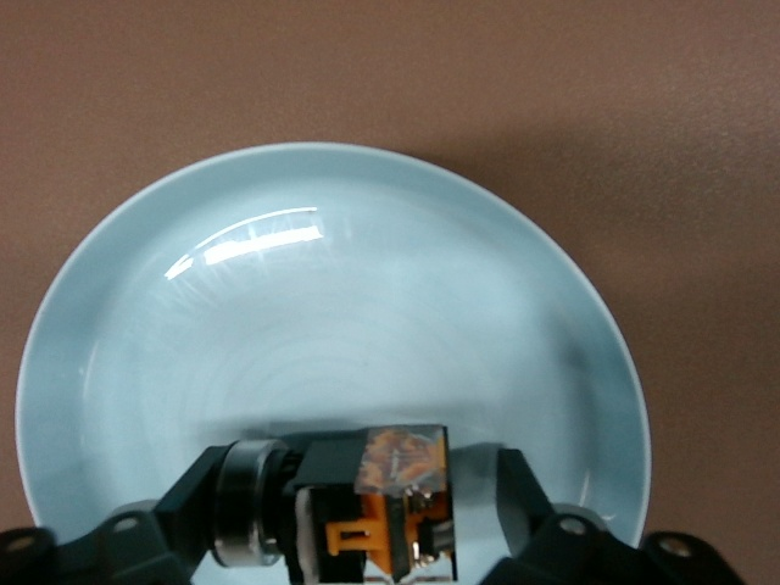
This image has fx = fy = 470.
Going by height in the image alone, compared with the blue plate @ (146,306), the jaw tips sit lower.
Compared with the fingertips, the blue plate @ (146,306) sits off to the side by 0.066 m left.
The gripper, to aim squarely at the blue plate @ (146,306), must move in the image up.
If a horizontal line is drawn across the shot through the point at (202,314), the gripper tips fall below it.
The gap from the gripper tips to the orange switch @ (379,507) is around 0.047 m.
